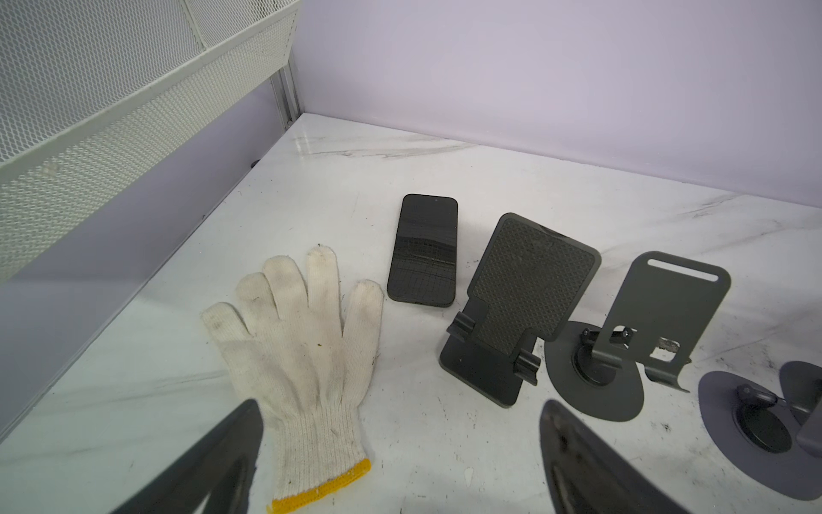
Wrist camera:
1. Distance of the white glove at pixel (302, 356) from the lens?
About 10.1 inches from the camera.
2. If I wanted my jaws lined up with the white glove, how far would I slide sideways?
Just about 3.6 inches to the left.
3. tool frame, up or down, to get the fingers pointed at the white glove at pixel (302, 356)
Shift down.
